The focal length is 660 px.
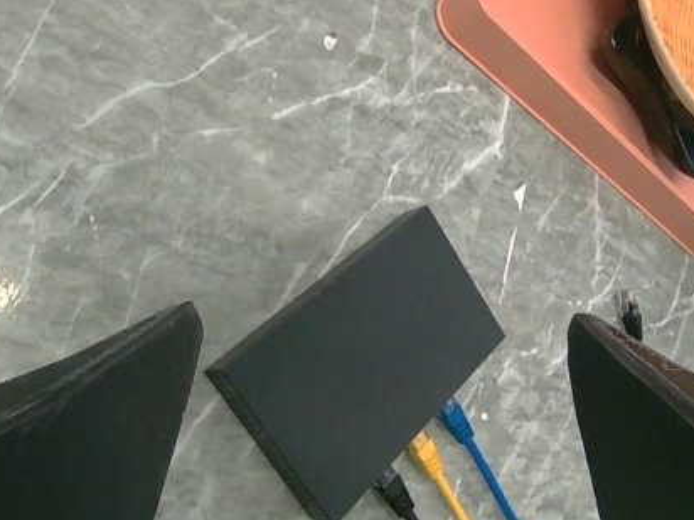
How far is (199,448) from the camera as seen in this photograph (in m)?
0.33

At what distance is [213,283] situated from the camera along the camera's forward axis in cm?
34.6

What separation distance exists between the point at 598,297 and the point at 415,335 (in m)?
0.21

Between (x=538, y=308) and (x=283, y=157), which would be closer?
(x=283, y=157)

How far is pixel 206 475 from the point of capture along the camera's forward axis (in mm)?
329

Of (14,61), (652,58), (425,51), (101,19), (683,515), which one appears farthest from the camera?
(652,58)

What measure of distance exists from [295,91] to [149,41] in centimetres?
8.5

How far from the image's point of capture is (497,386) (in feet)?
1.43

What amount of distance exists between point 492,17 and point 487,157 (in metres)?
0.10

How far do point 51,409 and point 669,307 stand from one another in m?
0.56

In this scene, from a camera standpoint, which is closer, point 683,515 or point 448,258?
point 683,515

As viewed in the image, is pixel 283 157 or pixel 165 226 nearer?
pixel 165 226

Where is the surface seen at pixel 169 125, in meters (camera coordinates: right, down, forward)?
(-0.091, -0.070, 0.347)

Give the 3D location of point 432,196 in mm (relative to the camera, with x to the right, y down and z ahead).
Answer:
(57, -42, 431)

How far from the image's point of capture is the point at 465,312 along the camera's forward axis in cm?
39.6

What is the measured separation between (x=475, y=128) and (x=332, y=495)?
0.877ft

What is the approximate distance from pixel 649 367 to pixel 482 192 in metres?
0.36

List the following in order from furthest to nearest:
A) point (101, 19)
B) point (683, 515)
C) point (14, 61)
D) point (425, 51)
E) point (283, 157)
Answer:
1. point (425, 51)
2. point (283, 157)
3. point (101, 19)
4. point (14, 61)
5. point (683, 515)

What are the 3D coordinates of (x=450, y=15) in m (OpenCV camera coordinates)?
(0.073, -0.172, 0.454)

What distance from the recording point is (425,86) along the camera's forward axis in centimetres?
44.4

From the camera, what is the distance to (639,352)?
0.365ft

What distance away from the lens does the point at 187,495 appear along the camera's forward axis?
0.32 metres

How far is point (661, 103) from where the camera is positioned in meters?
0.50
